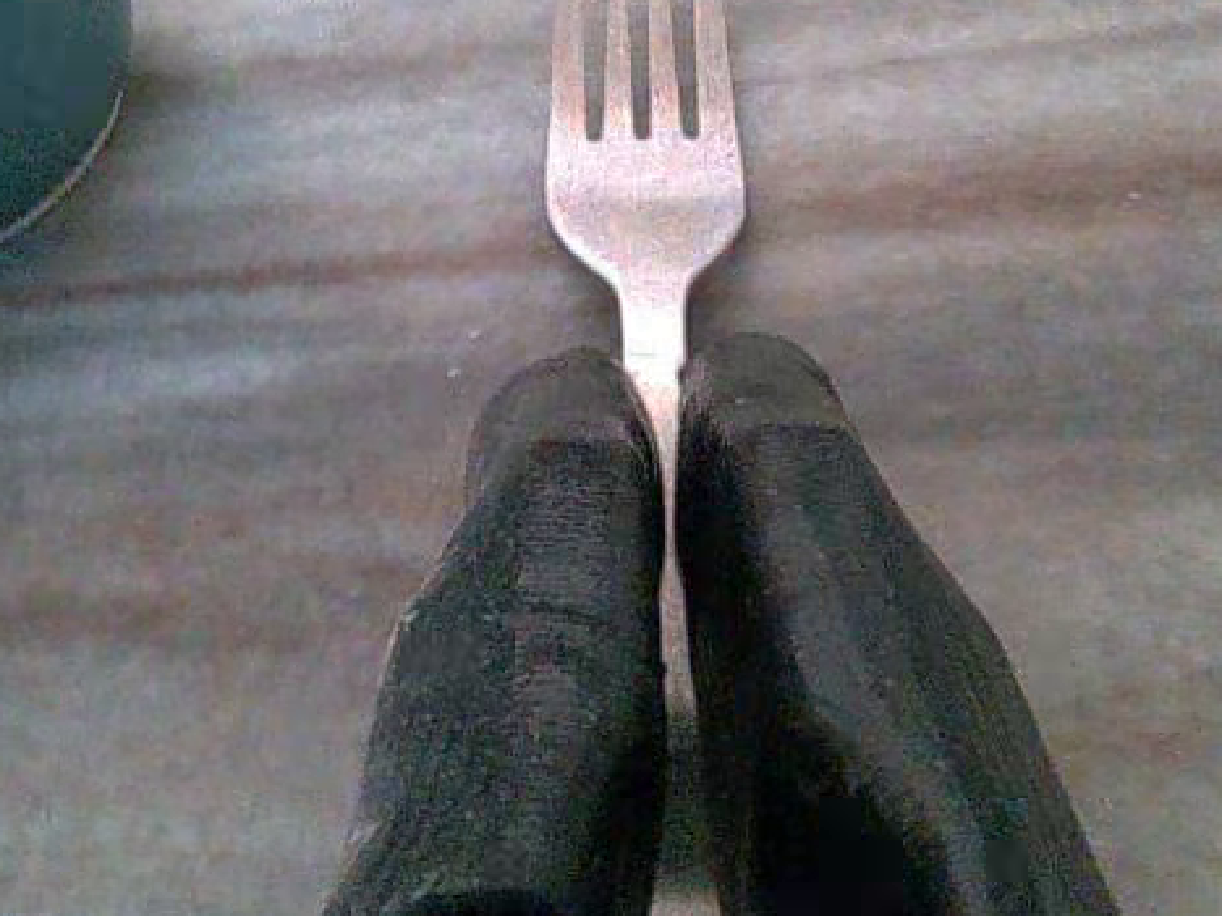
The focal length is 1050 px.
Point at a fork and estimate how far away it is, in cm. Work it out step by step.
Pixel: (647, 208)
Edges: (548, 193), (744, 193)
Size in pixels = 744 - 548 = 196 px
Physical size ≈ 2.3 cm
Distance = focal length * physical size / size in pixels = 1050 * 2.3 / 196 = 12.3 cm
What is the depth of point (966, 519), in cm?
9.7
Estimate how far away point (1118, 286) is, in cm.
10.4
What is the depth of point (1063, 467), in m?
0.097
